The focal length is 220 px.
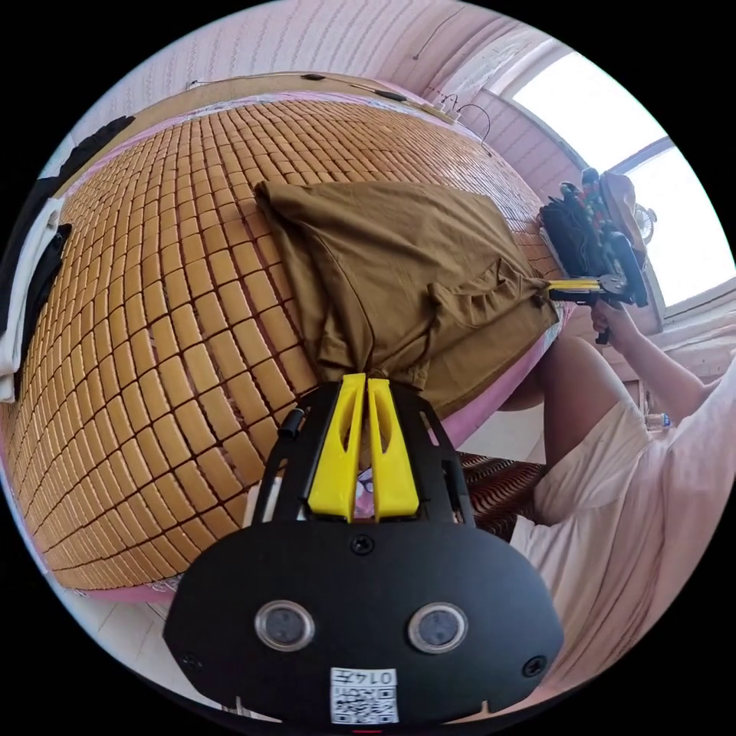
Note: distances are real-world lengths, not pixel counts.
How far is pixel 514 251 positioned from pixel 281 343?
0.509m

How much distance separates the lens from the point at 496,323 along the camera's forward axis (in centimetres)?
29.8

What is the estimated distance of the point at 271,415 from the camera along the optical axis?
17.5 cm

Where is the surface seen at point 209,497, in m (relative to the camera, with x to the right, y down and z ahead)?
(-0.140, 0.105, 0.136)

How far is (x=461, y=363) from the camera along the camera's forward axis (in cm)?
25.6

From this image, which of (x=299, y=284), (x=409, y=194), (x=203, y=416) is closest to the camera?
(x=203, y=416)

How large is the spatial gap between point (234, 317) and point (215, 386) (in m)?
0.067

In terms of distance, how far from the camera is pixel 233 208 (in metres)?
0.185

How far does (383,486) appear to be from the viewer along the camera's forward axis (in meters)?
0.066

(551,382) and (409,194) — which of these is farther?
(551,382)

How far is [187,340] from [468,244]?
0.413 m

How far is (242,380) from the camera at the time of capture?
17.0cm

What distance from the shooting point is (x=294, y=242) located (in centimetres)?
20.7

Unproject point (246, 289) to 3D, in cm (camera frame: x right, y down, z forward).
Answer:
(-12.5, -8.4, 18.2)

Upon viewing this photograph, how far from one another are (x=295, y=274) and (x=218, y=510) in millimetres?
235

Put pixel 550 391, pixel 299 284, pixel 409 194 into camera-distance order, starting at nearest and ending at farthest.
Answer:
pixel 299 284 < pixel 409 194 < pixel 550 391

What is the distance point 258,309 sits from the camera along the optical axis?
7.26 inches

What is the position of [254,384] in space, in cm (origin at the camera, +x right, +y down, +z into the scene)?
(-10.5, 0.8, 17.3)

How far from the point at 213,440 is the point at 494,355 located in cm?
34.6

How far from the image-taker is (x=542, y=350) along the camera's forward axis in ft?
1.280

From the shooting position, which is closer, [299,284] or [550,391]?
[299,284]

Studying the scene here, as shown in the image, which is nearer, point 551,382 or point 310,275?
point 310,275

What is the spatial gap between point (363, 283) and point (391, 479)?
0.210m
